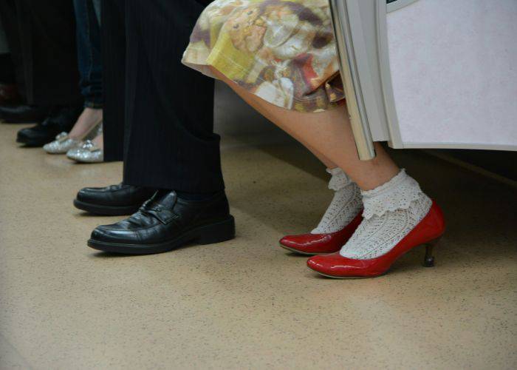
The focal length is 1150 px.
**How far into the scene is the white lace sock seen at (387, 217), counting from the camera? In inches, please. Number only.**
77.9

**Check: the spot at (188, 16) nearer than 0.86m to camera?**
no

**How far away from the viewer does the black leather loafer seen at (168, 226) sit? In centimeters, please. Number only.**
215.2

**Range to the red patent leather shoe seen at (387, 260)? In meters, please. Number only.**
1.986

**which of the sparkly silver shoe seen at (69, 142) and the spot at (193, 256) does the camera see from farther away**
sparkly silver shoe seen at (69, 142)

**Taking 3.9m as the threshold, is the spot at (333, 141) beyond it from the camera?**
no

